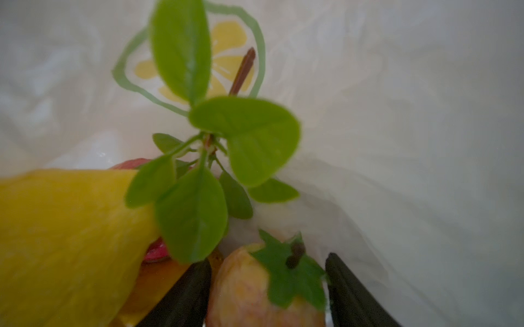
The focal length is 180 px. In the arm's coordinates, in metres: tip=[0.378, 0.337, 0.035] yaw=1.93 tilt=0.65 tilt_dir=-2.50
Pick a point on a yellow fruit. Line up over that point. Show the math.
Yellow fruit: at (241, 305)
Going straight down, the gripper lands at: (265, 264)
Error right in the image ≈ -0.004 m
Error up in the image ≈ -0.005 m
Image right, in the arm's axes = (cos(yaw), sin(yaw)) = (cos(1.93), sin(1.93)) = (-0.352, 0.936)
Image up, in the arm's axes = (-sin(yaw), cos(yaw)) = (-0.936, -0.352)
Move = error right * image right + error up * image up = -0.004 * (-0.352, 0.936) + (-0.005) * (-0.936, -0.352) = (0.006, -0.002) m
New position = tip + move = (0.378, 0.337) + (0.006, -0.002) = (0.384, 0.335) m
Length of the move = sqrt(0.006^2 + (-0.002)^2) = 0.006 m
Lined up to begin with (within 0.02 m)? 0.006 < 0.02, so yes
